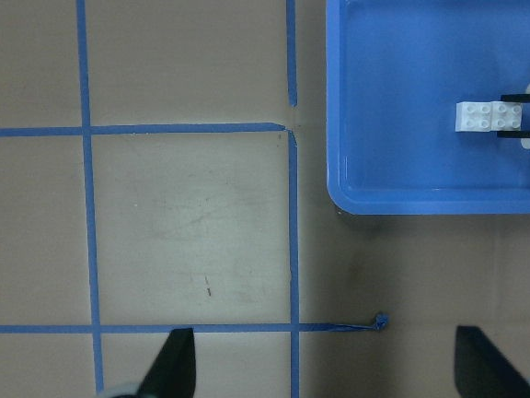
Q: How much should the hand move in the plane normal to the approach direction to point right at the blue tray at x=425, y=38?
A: right by 13.7 centimetres, up by 18.2 centimetres
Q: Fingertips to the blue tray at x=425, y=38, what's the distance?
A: 41.1 centimetres
